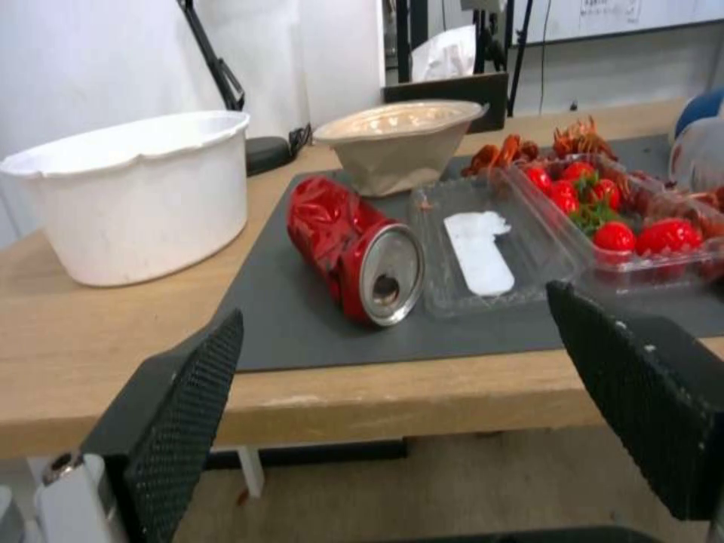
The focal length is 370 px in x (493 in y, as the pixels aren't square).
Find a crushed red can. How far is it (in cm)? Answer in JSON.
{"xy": [366, 253], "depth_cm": 23.3}
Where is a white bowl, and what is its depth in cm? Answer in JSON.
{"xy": [136, 200], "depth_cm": 31.8}
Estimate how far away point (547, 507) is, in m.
0.959
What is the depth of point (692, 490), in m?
0.066
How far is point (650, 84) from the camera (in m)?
2.614
